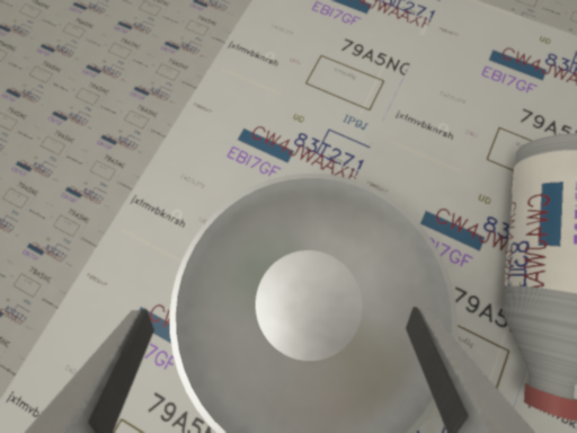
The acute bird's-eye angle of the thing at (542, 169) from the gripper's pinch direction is 76 degrees.
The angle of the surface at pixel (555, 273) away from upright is 51 degrees.
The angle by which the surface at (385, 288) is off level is 36 degrees.
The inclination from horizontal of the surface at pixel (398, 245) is 50 degrees.
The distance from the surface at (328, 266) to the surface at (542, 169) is 19.1 centimeters.
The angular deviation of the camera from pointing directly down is 13 degrees.
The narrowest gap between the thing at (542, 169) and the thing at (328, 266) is 6.0 centimeters.
